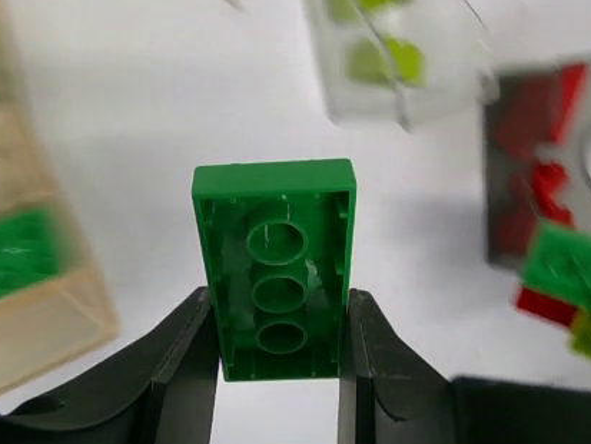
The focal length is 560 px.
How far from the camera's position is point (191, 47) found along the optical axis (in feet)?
0.952

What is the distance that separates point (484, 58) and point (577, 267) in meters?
0.223

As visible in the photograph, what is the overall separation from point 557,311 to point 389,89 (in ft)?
0.578

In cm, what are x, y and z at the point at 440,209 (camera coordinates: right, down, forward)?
(10.7, -0.9, 41.9)

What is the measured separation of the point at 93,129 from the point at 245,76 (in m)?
0.089

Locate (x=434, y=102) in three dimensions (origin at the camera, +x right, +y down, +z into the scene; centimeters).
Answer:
(9.7, -8.4, 39.9)

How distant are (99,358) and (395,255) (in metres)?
0.211

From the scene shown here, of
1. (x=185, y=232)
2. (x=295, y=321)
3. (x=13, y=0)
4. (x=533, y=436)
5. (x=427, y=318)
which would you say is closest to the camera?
(x=533, y=436)

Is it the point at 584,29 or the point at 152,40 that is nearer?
the point at 152,40

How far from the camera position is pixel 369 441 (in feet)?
0.107

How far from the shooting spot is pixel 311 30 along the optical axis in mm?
331

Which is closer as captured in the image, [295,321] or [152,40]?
[295,321]

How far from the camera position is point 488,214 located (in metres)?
0.449

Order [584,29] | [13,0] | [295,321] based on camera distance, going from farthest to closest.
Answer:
[584,29]
[13,0]
[295,321]

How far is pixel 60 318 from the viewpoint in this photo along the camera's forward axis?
0.270 meters

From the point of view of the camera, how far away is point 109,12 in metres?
0.265

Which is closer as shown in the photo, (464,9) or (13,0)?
(13,0)

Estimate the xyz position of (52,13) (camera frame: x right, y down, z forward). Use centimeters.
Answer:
(-10.8, -9.3, 25.0)

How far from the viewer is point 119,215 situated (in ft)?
0.919

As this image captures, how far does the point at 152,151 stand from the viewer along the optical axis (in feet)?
0.937

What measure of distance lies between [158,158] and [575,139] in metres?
0.319

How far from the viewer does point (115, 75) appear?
0.886ft

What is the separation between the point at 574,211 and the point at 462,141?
112 millimetres
